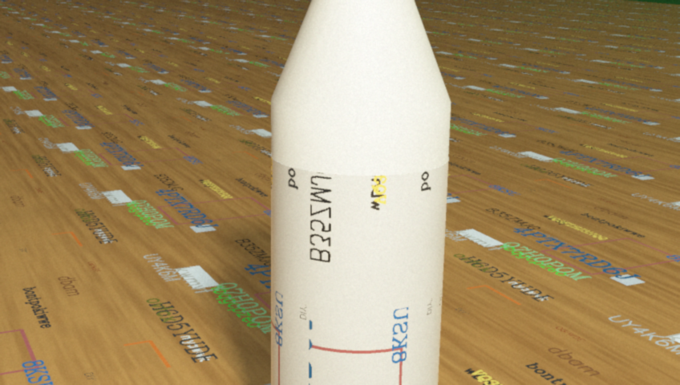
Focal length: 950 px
[request] How much distance separates the camera from the spot at [424, 158]?
[reply] Approx. 26.5 cm
[request] the spot at [317, 322] further than 10 cm from cam
[reply] Yes
[request] Which object lies further away from the lens, the spot at [283, 295] or the spot at [32, 210]?
[reply] The spot at [32, 210]
[request] What's the z-distance of the spot at [321, 295] from the camera?
[reply] Approx. 27.0 cm
[request] Give me the range from the camera to the spot at [360, 61].
[reply] Approx. 25.7 cm
